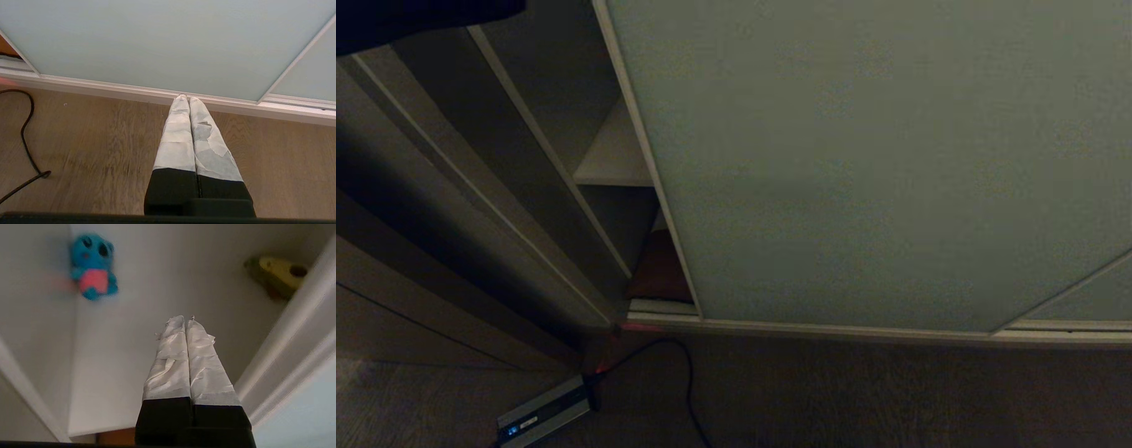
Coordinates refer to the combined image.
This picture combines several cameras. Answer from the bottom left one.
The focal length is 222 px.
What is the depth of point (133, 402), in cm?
45.3
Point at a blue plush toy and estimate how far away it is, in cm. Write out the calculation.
Pixel: (93, 265)
Edges: (89, 233), (95, 300)
Apparent size = √((95 - 89)² + (300 - 233)²) = 67 px
Real size ≈ 21.1 cm
Depth = focal length · real size / apparent size = 222 · 21.1 / 67 = 69.9 cm
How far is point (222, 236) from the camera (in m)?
0.771
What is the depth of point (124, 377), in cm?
49.8
